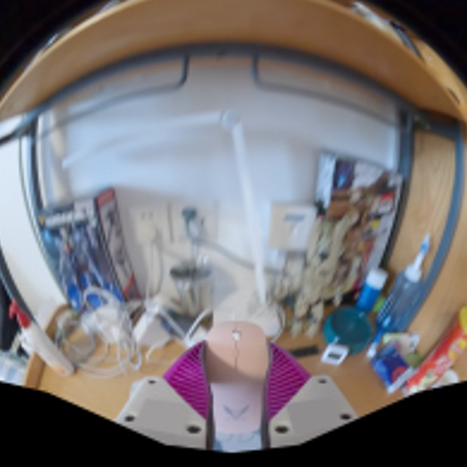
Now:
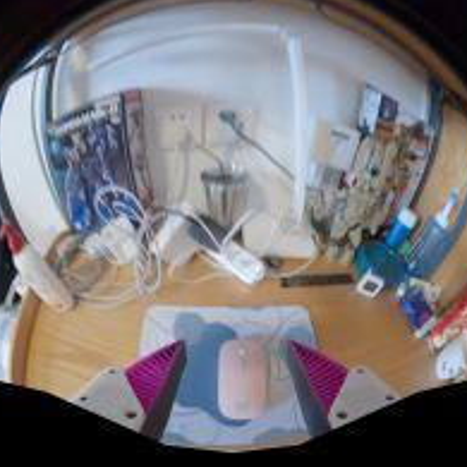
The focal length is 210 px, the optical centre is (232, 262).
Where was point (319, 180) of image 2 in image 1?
[283, 261]
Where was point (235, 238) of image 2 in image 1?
[205, 324]
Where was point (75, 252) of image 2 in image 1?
[72, 328]
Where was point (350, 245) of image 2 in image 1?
[314, 319]
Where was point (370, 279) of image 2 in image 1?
[332, 349]
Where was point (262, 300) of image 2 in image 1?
hidden
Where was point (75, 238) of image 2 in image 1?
[72, 313]
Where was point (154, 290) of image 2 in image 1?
[137, 368]
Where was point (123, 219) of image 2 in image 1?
[110, 305]
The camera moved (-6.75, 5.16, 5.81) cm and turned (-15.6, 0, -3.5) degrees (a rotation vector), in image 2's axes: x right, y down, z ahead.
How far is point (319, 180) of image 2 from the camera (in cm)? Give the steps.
Same point in image 1: (283, 261)
Lens distortion: too large to triangulate
Estimated depth ≈ 40.6 cm
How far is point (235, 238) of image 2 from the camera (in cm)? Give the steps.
Same point in image 1: (205, 324)
Lens distortion: small
Corrected for the turn = (205, 324) rotated by (15.6, 0, 3.5) degrees = (204, 263)
Parallax in x = 204 − 235 = -31 px
Pixels from centre = 204 − 232 = -28 px
Depth = (focal length × move right − pixels from centre × move ahead) / parallax = (210 × (-6.75) − (-28) × 5.81) / (-31) = (-1417.5 − (-162.68)) / (-31) = -1254.82 / (-31) = 40.5 cm
